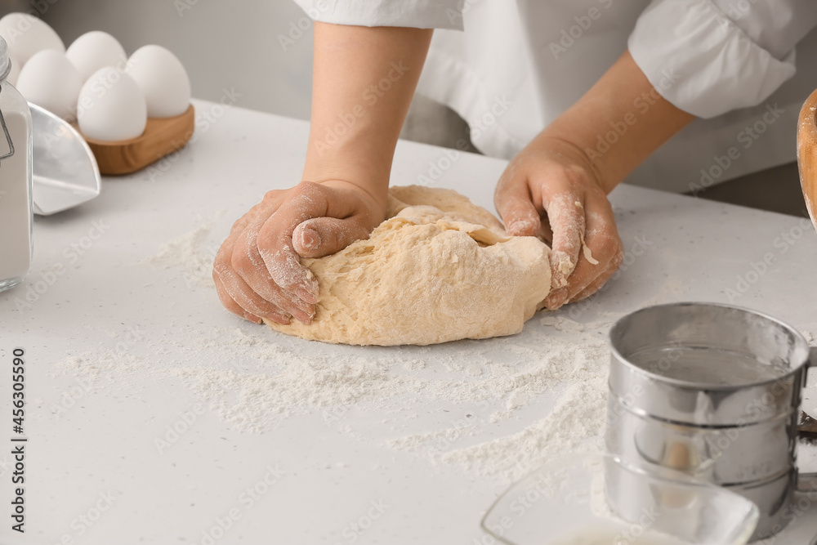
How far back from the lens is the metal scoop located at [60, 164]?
91.3 cm
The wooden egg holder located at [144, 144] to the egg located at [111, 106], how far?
3.9 cm
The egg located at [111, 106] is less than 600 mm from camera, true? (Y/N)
N
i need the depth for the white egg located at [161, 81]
97.5 cm
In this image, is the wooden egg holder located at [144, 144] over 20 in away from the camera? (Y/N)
Y
